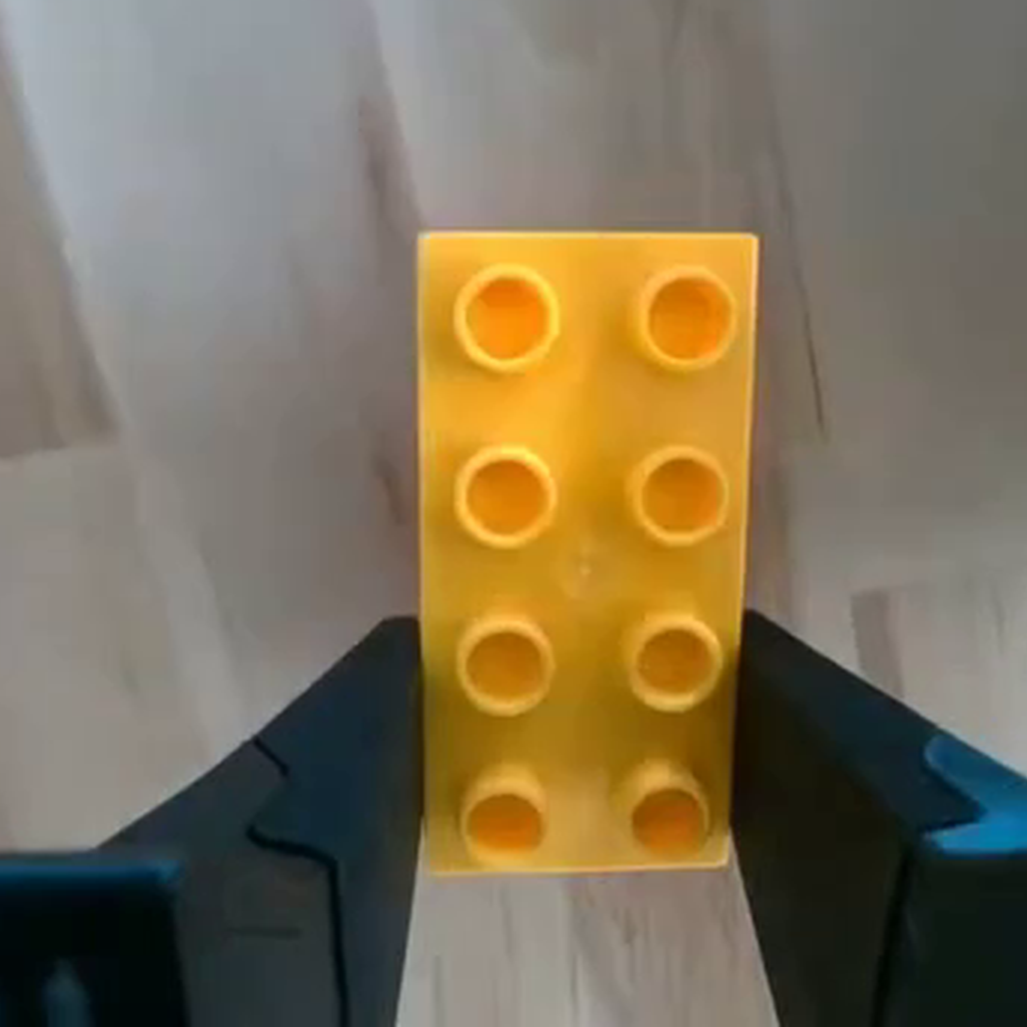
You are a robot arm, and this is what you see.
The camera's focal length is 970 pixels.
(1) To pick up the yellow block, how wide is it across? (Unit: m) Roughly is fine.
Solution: Somewhere near 0.03 m.
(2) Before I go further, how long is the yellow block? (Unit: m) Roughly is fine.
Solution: It's 0.06 m long.
